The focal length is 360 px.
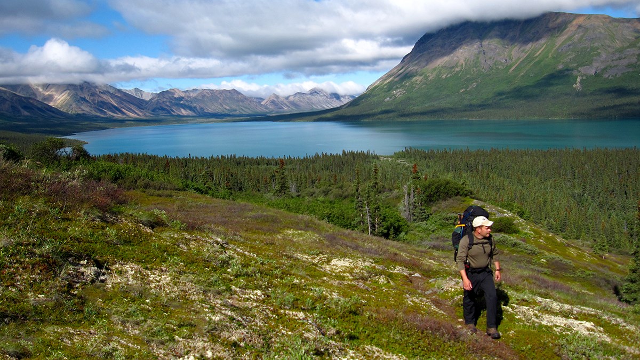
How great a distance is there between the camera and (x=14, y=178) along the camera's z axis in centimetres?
1340

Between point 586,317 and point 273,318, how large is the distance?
11.6m

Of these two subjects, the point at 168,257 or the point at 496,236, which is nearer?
the point at 168,257

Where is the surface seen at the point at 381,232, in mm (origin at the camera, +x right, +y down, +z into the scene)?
(10919, 9359, 62938)

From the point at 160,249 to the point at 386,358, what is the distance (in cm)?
872

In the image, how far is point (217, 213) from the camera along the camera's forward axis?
2853 centimetres

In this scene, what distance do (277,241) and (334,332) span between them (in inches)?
457

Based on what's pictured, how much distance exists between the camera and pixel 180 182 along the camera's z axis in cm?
4850

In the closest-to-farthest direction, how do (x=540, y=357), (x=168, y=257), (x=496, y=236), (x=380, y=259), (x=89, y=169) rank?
(x=540, y=357), (x=168, y=257), (x=380, y=259), (x=89, y=169), (x=496, y=236)

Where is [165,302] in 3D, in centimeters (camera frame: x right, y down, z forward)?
(-417, 330, 959)

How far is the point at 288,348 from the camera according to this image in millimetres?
8383

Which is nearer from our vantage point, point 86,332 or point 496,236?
point 86,332

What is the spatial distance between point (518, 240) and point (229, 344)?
209ft

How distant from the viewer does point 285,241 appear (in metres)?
21.2

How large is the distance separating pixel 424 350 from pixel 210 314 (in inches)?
226

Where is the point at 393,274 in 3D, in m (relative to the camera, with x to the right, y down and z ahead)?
(3.54, 4.52, 17.02)

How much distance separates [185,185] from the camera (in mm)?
49750

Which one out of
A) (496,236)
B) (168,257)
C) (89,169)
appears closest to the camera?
(168,257)

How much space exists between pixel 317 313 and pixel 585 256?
7665 cm

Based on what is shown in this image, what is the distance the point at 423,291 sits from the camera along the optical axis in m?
14.7

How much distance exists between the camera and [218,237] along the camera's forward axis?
17.2 metres

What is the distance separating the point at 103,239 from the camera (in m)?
12.0

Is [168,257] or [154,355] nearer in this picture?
[154,355]
